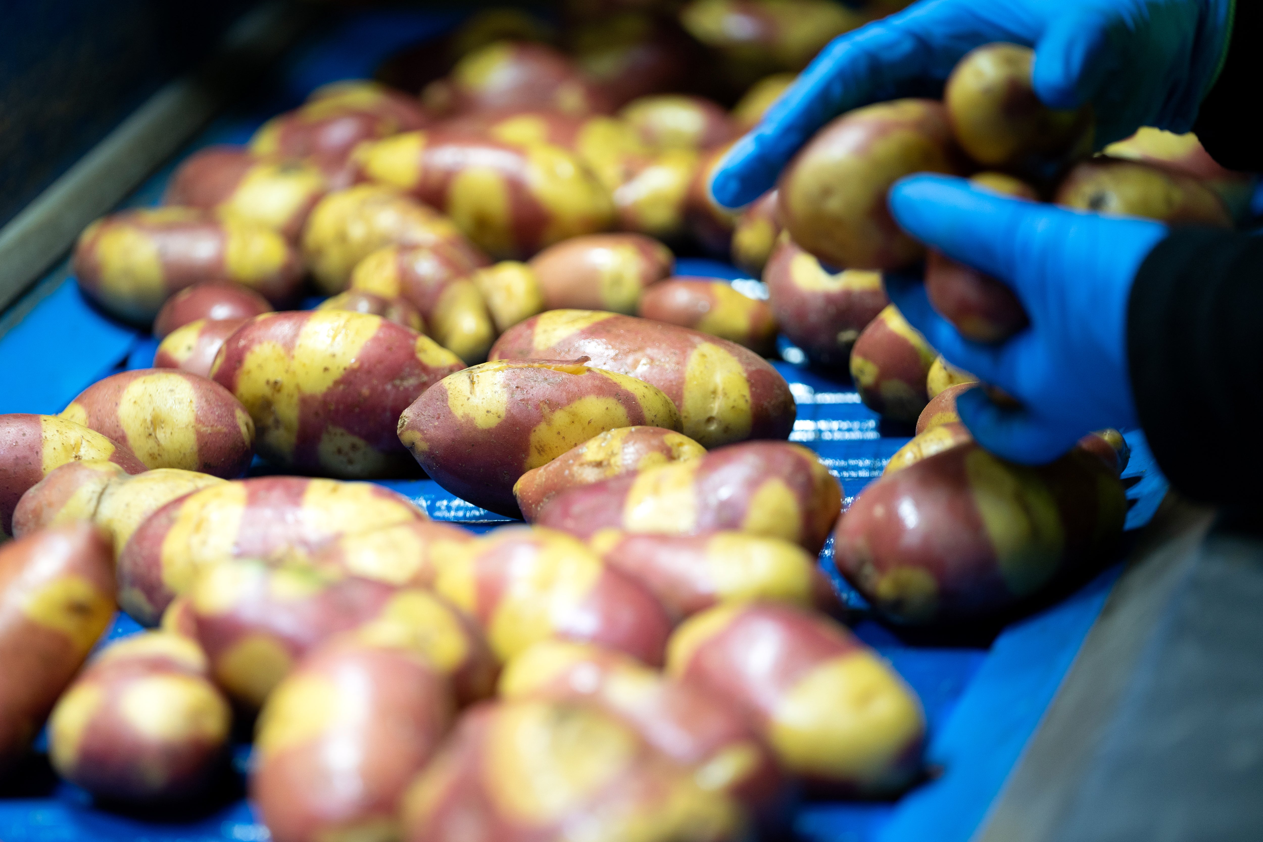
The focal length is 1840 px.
From this vantage point, how far off is the blue nitrile glove near [1055, 304]? (in m)
0.58
Please tell me the depth of the potato near [244, 532] as seen from the camera. (in m)
0.63
Need to know the nearer one: the point at [265, 658] or the point at [460, 470].
point at [265, 658]
For this image, determine the depth of the point at [1233, 318]. (in m)
0.55
Please tell me the depth of the point at [1012, 429] as seen from the camera. (in m)
0.61
